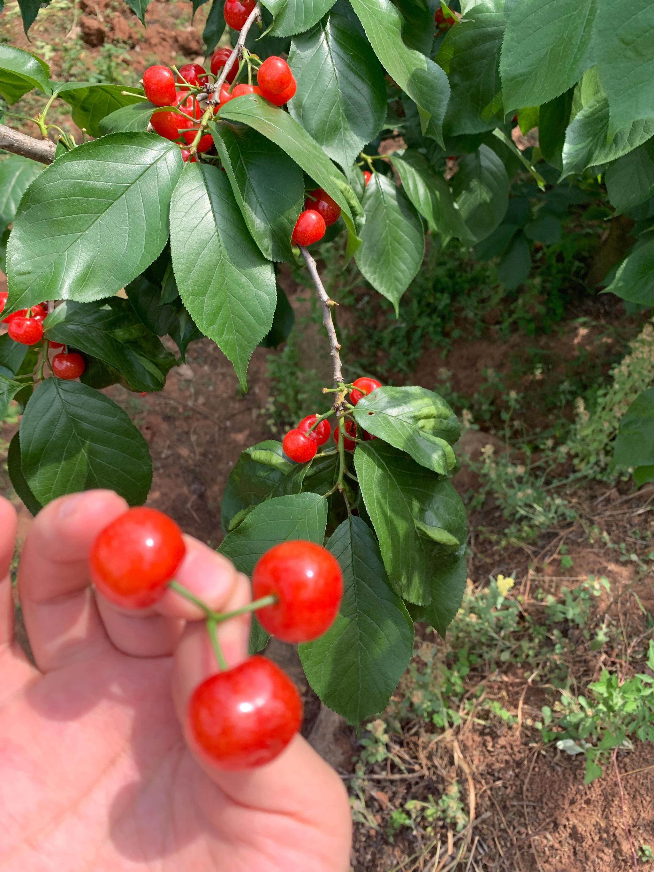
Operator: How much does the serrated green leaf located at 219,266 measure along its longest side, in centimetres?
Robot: 11.1
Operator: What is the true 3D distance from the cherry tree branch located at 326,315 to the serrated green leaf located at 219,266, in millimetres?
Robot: 61
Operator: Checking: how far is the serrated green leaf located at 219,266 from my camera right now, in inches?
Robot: 14.5
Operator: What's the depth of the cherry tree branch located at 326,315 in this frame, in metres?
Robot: 0.396
